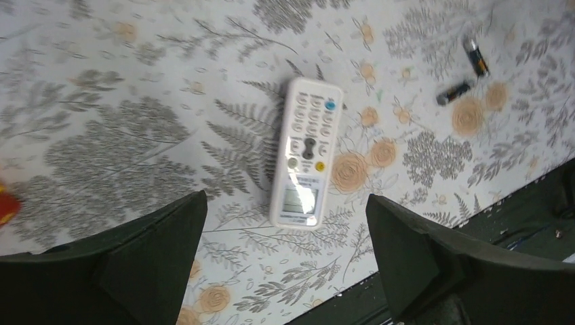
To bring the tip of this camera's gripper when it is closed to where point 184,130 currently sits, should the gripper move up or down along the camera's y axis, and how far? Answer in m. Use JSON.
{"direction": "up", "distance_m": 0.049}

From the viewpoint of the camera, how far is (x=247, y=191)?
26.5 cm

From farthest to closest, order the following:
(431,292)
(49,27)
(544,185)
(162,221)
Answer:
(544,185) > (49,27) > (162,221) > (431,292)

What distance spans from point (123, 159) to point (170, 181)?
1.60 inches

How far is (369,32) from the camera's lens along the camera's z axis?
0.892 ft

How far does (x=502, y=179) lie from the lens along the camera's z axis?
0.33 m

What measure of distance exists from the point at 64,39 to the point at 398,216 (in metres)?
0.26

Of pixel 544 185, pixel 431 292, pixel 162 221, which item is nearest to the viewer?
pixel 431 292

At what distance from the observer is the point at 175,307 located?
4.59 inches

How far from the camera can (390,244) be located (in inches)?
4.60

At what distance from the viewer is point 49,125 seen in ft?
0.73

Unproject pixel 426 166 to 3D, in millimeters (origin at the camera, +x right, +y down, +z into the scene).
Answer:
(145, 1, 306)

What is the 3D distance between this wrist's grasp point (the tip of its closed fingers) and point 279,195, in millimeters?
101

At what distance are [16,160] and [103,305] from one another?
22.5 cm

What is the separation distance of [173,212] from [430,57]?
0.939ft

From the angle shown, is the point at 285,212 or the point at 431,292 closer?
the point at 431,292

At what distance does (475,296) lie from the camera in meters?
0.06

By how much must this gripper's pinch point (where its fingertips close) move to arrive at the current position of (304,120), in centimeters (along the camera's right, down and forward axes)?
(1.5, -5.7, 9.6)

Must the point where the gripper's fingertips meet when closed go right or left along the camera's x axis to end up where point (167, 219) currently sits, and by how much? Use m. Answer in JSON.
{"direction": "left", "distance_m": 0.043}

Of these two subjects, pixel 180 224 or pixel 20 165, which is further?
pixel 20 165

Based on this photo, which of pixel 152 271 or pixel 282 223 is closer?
pixel 152 271

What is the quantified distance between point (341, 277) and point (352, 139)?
14.2 cm

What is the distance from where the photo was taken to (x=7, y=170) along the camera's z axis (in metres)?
0.22

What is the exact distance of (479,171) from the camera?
0.32m

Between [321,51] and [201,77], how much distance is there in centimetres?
10.9

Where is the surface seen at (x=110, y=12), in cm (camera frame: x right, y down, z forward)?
(-13.7, -11.8, 22.2)

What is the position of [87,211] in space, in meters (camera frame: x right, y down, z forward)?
(-0.165, 0.038, 0.237)
